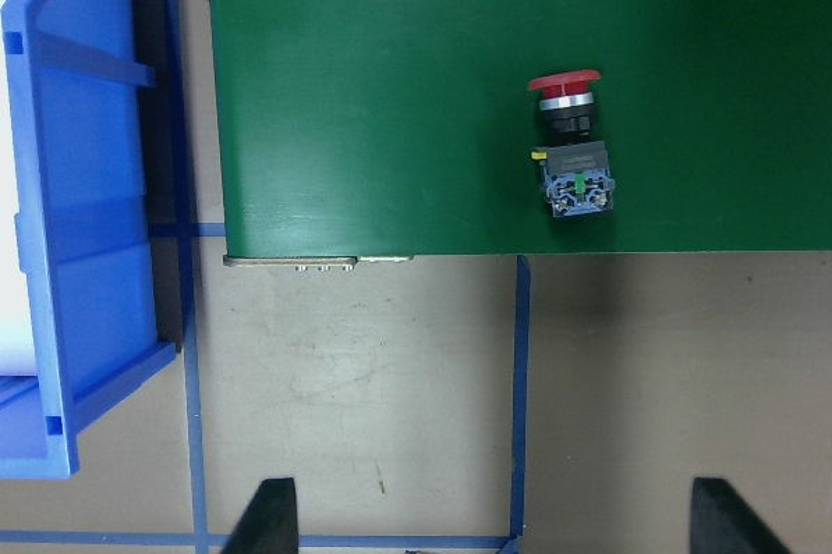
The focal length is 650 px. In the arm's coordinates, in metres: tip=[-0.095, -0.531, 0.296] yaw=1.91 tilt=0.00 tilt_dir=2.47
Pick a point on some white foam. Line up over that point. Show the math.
White foam: at (17, 343)
Where the gripper would land: (468, 292)
Offset right in the picture ≈ -0.309 m
Offset up in the picture ≈ -0.025 m
Picture right, in the arm's axes = (cos(yaw), sin(yaw)) = (cos(1.91), sin(1.91)) = (-0.333, 0.943)
Picture up, in the arm's axes = (-sin(yaw), cos(yaw)) = (-0.943, -0.333)
Move = offset right * picture right + offset up * picture up = -0.309 * (-0.333, 0.943) + (-0.025) * (-0.943, -0.333) = (0.126, -0.283) m
New position = tip + move = (-0.095, -0.531) + (0.126, -0.283) = (0.031, -0.814) m
Length of the move = sqrt(0.126^2 + (-0.283)^2) = 0.310 m
Already lined up (within 0.02 m)? 0.310 >= 0.02, so no
